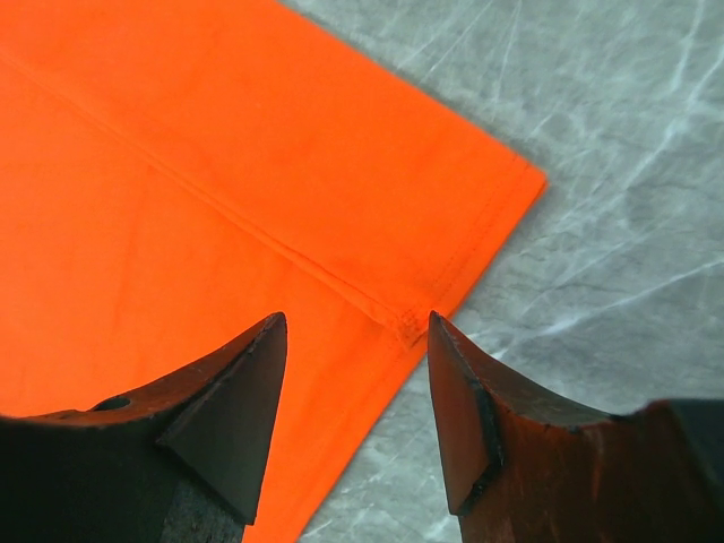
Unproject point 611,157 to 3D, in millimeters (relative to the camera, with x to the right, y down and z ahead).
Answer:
(110, -51, 201)

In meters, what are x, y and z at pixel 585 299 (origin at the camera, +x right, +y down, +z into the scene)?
(0.104, 0.015, 0.215)

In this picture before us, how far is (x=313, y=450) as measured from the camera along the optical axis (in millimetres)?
249

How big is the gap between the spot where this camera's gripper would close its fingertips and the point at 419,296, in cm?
7.6

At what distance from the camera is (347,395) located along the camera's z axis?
9.44 inches

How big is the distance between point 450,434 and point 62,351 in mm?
257

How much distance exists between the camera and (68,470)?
49mm

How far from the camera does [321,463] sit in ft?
0.819

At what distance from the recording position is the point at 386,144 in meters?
0.212

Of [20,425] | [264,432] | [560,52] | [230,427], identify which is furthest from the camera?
[560,52]

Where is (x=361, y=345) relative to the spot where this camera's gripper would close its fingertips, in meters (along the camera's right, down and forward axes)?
(0.001, 0.022, 0.084)

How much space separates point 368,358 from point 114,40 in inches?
8.12

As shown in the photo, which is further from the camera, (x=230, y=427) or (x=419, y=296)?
(x=419, y=296)

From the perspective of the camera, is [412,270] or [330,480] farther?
[330,480]

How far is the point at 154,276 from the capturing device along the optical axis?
0.244m

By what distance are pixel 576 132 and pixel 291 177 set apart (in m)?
0.136

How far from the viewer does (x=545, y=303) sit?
0.218m

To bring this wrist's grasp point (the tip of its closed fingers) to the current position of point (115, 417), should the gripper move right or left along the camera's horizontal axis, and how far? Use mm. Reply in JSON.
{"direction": "left", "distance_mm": 31}

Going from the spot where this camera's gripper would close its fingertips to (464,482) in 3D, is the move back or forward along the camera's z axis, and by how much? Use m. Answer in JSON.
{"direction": "back", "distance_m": 0.062}

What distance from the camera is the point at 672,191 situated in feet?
0.658

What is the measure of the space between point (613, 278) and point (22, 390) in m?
0.345

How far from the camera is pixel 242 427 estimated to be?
0.100 meters

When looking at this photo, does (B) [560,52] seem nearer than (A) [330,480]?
Yes

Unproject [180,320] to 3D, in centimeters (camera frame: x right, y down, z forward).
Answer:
(-10.6, 2.9, 24.7)

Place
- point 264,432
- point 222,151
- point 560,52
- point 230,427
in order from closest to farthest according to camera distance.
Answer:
point 230,427 < point 264,432 < point 560,52 < point 222,151

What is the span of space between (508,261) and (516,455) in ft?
0.551

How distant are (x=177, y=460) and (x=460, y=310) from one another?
175 millimetres
